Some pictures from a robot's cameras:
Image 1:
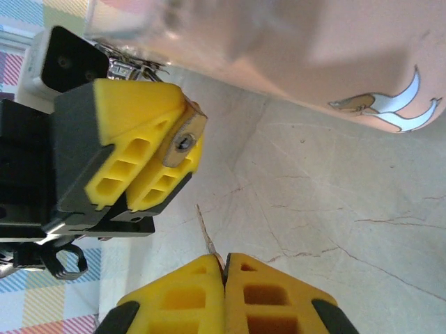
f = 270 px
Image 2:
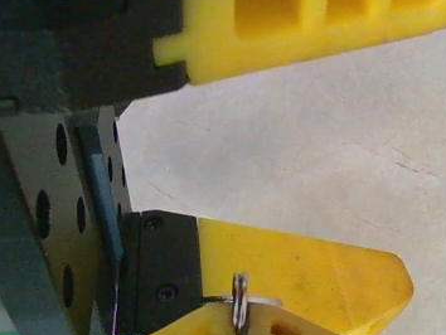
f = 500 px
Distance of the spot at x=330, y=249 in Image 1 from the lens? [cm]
12.7
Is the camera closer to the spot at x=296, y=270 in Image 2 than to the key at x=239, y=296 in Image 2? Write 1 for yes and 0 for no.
0
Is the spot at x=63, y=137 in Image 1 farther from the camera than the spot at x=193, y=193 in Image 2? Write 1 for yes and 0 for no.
0
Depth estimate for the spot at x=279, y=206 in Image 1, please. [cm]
15.7
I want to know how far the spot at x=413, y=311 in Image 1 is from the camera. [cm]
9.6
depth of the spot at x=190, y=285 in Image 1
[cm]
7.1
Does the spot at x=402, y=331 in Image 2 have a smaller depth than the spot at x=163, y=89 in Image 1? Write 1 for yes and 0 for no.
0
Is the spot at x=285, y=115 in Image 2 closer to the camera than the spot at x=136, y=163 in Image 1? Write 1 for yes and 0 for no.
0
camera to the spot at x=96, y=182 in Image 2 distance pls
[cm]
10.5
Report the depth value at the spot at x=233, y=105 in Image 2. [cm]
22.7
